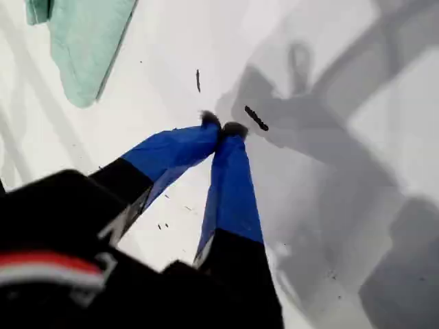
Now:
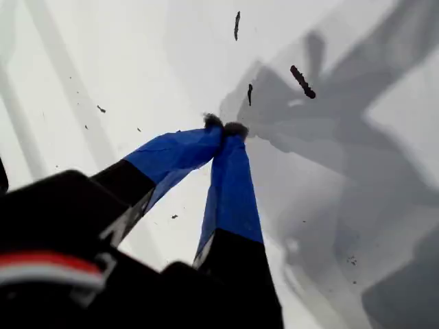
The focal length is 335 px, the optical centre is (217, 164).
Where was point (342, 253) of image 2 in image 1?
[321, 268]
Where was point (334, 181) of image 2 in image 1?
[301, 198]
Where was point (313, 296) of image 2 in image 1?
[306, 317]
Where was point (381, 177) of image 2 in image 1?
[336, 188]
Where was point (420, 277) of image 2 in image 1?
[389, 279]
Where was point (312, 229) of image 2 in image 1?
[292, 248]
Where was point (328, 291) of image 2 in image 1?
[317, 310]
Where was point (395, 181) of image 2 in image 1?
[347, 191]
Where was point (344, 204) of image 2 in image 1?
[313, 219]
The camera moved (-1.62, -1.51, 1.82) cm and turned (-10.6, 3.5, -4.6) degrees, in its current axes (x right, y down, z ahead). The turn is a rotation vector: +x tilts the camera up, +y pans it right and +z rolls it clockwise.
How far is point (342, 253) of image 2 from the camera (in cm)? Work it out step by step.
Same point in image 1: (321, 268)
Lens distortion: small
With the camera's turn undone = (321, 268) rotated by (10.6, -3.5, 4.6) degrees = (290, 209)
Parallax in x = 290 − 342 = -52 px
Pixels from centre = 290 − 217 = 73 px
Depth = (focal length × move right − pixels from centre × move ahead) / parallax = (335 × (-1.62) − 73 × 1.82) / (-52) = (-542.7 − 132.86) / (-52) = -675.56 / (-52) = 13.0 cm
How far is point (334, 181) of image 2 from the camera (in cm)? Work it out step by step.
Same point in image 1: (301, 198)
Lens distortion: small
With the camera's turn undone = (301, 198) rotated by (10.6, -3.5, 4.6) degrees = (279, 142)
Parallax in x = 279 − 334 = -55 px
Pixels from centre = 279 − 217 = 62 px
Depth = (focal length × move right − pixels from centre × move ahead) / parallax = (335 × (-1.62) − 62 × 1.82) / (-55) = (-542.7 − 112.84) / (-55) = -655.54 / (-55) = 11.9 cm
